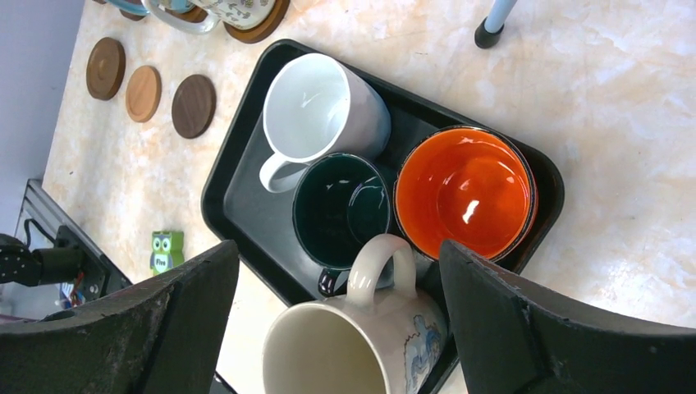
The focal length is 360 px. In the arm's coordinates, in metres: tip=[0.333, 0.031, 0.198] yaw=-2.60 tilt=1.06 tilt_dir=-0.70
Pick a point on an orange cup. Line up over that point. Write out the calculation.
Orange cup: pixel (464, 199)
Where the gripper would land: (415, 244)
Error right in the image ≈ 0.016 m
Error up in the image ≈ 0.037 m
Image right, in the arm's axes = (cos(yaw), sin(yaw)) = (cos(-2.60), sin(-2.60)) = (-0.857, -0.516)
Image up, in the arm's axes = (-sin(yaw), cos(yaw)) = (0.516, -0.857)
Move = error right · image right + error up · image up = 0.016 · (-0.857, -0.516) + 0.037 · (0.516, -0.857) = (0.005, -0.040) m
Target = tip + move = (0.333, 0.031) + (0.005, -0.040) = (0.338, -0.009) m
Length of the move = √(0.005² + (-0.040)²) = 0.040 m
Lined up before moving (within 0.02 m)? 0.040 ≥ 0.02, so no
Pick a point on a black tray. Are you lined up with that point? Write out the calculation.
Black tray: pixel (247, 213)
Where the gripper would land: (415, 244)
Error right in the image ≈ -0.244 m
Error up in the image ≈ 0.033 m
Image right, in the arm's axes = (cos(yaw), sin(yaw)) = (cos(-2.60), sin(-2.60)) = (-0.857, -0.516)
Image up, in the arm's axes = (-sin(yaw), cos(yaw)) = (0.516, -0.857)
Move = error right · image right + error up · image up = -0.244 · (-0.857, -0.516) + 0.033 · (0.516, -0.857) = (0.226, 0.098) m
Target = tip + move = (0.333, 0.031) + (0.226, 0.098) = (0.559, 0.129) m
Length of the move = √(0.226² + 0.098²) = 0.246 m
Lined up (within 0.02 m)? 0.246 ≥ 0.02, so no
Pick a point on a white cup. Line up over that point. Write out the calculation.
White cup: pixel (325, 110)
Where the gripper would land: (415, 244)
Error right in the image ≈ -0.104 m
Error up in the image ≈ 0.126 m
Image right, in the arm's axes = (cos(yaw), sin(yaw)) = (cos(-2.60), sin(-2.60)) = (-0.857, -0.516)
Image up, in the arm's axes = (-sin(yaw), cos(yaw)) = (0.516, -0.857)
Move = error right · image right + error up · image up = -0.104 · (-0.857, -0.516) + 0.126 · (0.516, -0.857) = (0.154, -0.054) m
Target = tip + move = (0.333, 0.031) + (0.154, -0.054) = (0.487, -0.023) m
Length of the move = √(0.154² + (-0.054)²) = 0.163 m
Lined up before moving (within 0.02 m)? 0.163 ≥ 0.02, so no
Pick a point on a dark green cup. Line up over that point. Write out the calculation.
Dark green cup: pixel (344, 201)
Where the gripper would land: (415, 244)
Error right in the image ≈ -0.090 m
Error up in the image ≈ 0.038 m
Image right, in the arm's axes = (cos(yaw), sin(yaw)) = (cos(-2.60), sin(-2.60)) = (-0.857, -0.516)
Image up, in the arm's axes = (-sin(yaw), cos(yaw)) = (0.516, -0.857)
Move = error right · image right + error up · image up = -0.090 · (-0.857, -0.516) + 0.038 · (0.516, -0.857) = (0.097, 0.014) m
Target = tip + move = (0.333, 0.031) + (0.097, 0.014) = (0.430, 0.045) m
Length of the move = √(0.097² + 0.014²) = 0.098 m
Lined up before moving (within 0.02 m)? 0.098 ≥ 0.02, so no
